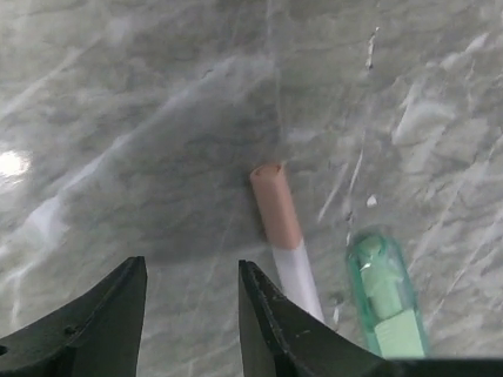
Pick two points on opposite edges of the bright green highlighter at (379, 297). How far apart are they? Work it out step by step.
True span ~ 2.4 cm
Endpoints: (357, 304), (412, 289)
Span in the image = sqrt((412 - 357)**2 + (304 - 289)**2) = 57 px
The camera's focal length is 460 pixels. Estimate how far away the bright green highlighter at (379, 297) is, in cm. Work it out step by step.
Distance = focal length * true span / span in the image = 460 * 2.4 / 57 = 19.4 cm
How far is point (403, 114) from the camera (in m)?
0.166
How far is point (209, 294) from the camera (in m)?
0.182
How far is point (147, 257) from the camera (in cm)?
16.9
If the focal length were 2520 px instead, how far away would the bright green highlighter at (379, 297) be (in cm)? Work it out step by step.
Distance = focal length * true span / span in the image = 2520 * 2.4 / 57 = 106.1 cm
